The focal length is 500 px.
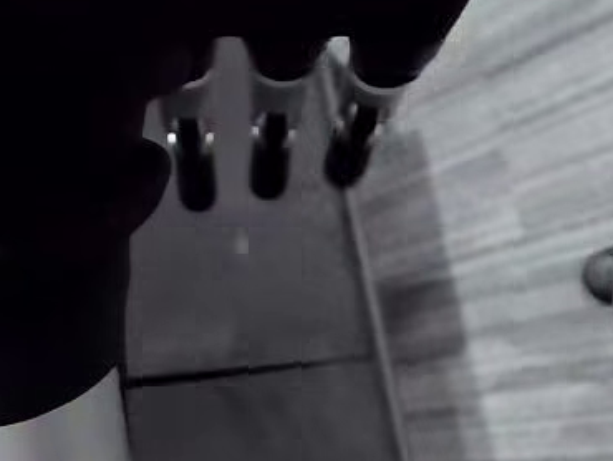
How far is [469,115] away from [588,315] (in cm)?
27.8

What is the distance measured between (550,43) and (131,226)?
0.651 meters

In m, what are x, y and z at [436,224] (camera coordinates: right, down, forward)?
(0.169, -0.007, 0.660)

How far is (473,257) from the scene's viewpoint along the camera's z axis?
62.6cm

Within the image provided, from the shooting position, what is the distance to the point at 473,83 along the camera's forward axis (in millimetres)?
656

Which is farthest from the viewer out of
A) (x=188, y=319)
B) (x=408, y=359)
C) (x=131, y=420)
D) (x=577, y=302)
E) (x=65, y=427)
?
(x=408, y=359)

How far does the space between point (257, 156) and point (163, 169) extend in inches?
3.34

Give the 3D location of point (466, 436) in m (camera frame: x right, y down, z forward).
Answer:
(0.195, 0.250, 0.596)

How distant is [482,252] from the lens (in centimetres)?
61.9

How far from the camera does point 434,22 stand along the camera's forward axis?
0.265 ft

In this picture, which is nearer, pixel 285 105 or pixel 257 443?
pixel 285 105

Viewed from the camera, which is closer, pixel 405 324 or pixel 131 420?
pixel 131 420

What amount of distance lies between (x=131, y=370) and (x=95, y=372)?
18.1cm

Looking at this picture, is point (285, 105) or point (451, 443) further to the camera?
point (451, 443)

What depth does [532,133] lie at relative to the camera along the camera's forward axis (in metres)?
0.602

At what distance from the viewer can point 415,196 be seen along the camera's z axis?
0.684 m

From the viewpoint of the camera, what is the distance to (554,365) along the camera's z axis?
55.3 cm

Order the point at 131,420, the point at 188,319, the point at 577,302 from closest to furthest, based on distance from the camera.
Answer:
the point at 131,420 < the point at 188,319 < the point at 577,302

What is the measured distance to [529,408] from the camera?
1.840 feet

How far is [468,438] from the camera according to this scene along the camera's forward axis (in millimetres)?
595

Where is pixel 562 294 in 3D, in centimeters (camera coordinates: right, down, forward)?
(28.2, 7.1, 55.7)

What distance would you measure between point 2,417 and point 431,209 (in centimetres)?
64.1

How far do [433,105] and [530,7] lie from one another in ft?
0.493
